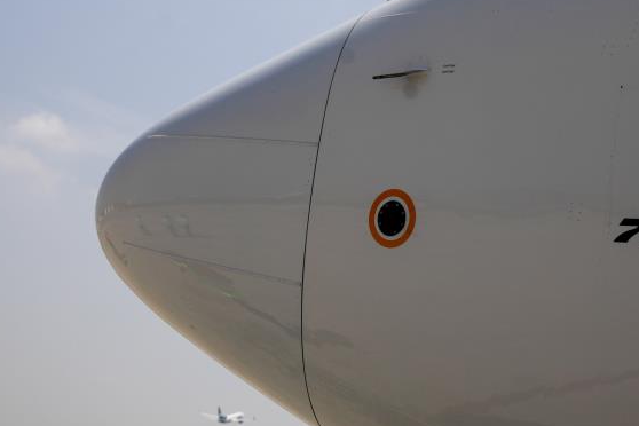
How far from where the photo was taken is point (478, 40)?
4.21 m

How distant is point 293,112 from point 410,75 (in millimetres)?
531

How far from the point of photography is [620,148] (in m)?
3.68

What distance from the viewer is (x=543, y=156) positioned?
3.83 metres

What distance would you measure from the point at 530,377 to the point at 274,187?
4.27 feet

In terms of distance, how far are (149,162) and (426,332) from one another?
1579 millimetres

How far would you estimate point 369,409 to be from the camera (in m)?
4.21

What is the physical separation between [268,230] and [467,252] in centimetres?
86

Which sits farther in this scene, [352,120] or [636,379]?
[352,120]

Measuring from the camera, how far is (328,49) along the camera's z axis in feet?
15.3

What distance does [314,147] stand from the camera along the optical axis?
436 centimetres

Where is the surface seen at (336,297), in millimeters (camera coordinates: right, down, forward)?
(66, 323, 4158)

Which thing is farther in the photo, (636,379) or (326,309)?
(326,309)

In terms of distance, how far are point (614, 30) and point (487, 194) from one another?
0.77 m

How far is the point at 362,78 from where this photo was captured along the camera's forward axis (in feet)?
14.5

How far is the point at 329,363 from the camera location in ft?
13.8

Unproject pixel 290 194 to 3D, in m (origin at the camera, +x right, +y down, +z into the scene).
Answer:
(-0.11, -0.08, 4.32)

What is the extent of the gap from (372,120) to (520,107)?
628 millimetres

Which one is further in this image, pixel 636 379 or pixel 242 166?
pixel 242 166

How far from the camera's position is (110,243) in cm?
494

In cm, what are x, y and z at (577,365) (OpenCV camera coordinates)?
(89, 53, 365)
